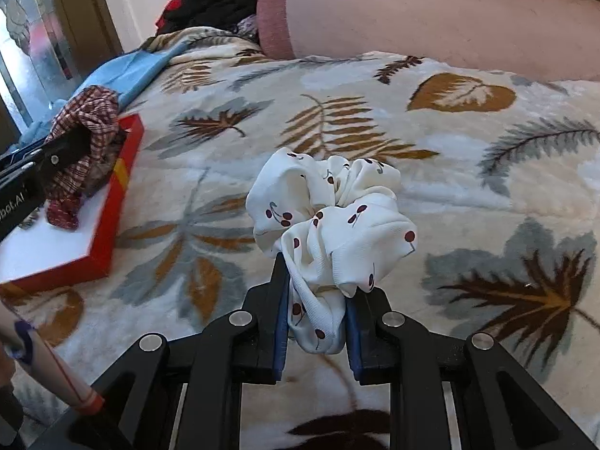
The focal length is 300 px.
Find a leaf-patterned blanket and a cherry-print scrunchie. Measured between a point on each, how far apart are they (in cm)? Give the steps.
Leaf-patterned blanket: pixel (556, 210), depth ≈ 18.1 cm
Cherry-print scrunchie: pixel (334, 221), depth ≈ 9.3 cm
Offset across the image ≈ 19.4 cm
Depth offset = 18.1 − 9.3 = 8.8 cm
Total distance = √(offset across the image² + depth offset²) = √(19.4² + 8.8²) = 21.3 cm
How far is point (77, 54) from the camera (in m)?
0.836
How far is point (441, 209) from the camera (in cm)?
21.0
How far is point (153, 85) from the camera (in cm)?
52.1
